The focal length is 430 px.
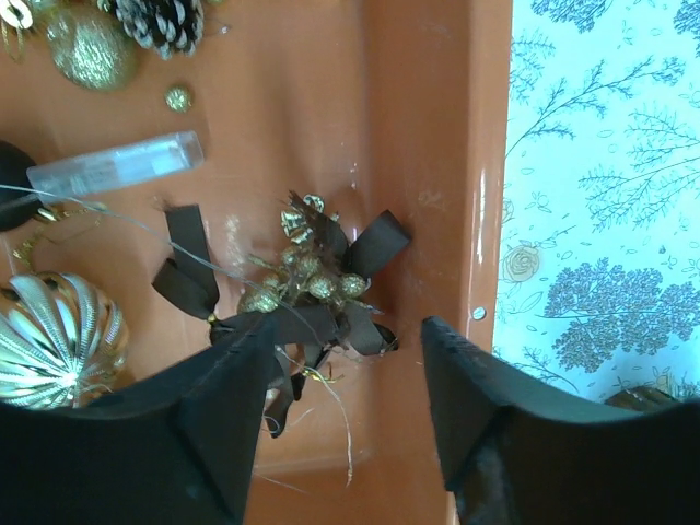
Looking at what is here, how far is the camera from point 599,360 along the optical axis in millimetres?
320

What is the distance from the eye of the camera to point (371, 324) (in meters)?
0.23

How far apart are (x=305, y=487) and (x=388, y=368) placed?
0.361 ft

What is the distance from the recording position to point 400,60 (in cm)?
19.7

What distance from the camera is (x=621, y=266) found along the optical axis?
299mm

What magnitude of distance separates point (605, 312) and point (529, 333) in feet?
0.19

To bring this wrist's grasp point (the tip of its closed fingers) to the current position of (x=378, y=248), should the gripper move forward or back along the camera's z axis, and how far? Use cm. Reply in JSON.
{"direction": "forward", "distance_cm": 6.1}

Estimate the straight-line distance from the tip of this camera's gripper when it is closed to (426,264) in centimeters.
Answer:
6.6

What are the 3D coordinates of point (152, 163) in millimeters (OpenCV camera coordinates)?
(-99, -51, 212)

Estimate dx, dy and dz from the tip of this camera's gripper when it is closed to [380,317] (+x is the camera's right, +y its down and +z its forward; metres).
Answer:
(0.020, 0.013, 0.118)

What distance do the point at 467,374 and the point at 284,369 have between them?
149 millimetres

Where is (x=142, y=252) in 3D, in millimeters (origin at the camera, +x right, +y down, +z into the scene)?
(-123, -8, 249)

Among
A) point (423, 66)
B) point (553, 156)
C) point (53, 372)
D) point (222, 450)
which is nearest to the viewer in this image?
point (222, 450)

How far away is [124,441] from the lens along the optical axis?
5.2 centimetres

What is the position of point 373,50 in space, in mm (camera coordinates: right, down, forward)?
(12, -115, 227)

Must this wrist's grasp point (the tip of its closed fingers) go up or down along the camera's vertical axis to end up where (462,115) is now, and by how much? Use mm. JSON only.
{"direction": "up", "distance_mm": 75}

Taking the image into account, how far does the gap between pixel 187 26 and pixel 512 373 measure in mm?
209

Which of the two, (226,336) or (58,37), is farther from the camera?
(58,37)

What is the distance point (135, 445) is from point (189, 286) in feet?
0.62

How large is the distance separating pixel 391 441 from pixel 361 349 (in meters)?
0.08

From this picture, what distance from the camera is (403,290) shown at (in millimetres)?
230

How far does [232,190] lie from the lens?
0.25 meters

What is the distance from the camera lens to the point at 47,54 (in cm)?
21.6

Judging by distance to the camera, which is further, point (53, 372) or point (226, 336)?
point (53, 372)

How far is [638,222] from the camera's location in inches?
11.48

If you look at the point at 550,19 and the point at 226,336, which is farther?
the point at 550,19

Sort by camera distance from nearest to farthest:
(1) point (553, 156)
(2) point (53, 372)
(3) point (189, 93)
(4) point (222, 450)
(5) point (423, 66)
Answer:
1. (4) point (222, 450)
2. (5) point (423, 66)
3. (2) point (53, 372)
4. (3) point (189, 93)
5. (1) point (553, 156)
